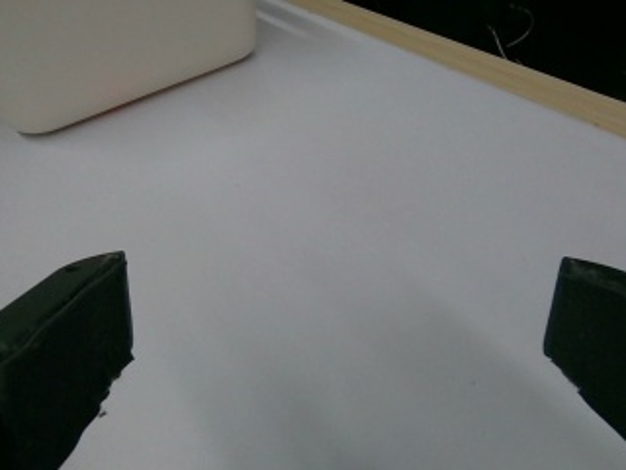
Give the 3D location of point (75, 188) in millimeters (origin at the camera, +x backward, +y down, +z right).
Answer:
(-292, -32, -168)

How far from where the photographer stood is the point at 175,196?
11.21 inches

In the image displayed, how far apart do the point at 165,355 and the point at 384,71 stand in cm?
31.9

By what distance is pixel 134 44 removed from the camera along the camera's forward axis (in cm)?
33.2

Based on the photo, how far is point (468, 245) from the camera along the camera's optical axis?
0.25 m

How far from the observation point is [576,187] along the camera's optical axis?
28.3cm

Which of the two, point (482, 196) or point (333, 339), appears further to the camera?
point (482, 196)

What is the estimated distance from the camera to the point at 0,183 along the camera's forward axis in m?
0.30

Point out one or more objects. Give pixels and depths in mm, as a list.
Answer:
- bin [94,59]: 319 mm

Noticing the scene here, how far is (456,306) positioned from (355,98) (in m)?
0.21

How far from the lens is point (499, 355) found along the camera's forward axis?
0.20m

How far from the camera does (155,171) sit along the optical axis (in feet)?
1.00

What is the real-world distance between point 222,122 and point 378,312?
0.695 feet

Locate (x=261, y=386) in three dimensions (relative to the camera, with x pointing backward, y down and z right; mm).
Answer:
(-194, 70, -24)

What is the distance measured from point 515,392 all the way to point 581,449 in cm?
3.0

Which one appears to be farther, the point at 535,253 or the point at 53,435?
the point at 535,253

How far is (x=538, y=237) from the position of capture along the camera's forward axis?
0.829ft

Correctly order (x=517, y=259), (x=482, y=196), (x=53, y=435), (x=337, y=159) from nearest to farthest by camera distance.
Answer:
1. (x=53, y=435)
2. (x=517, y=259)
3. (x=482, y=196)
4. (x=337, y=159)
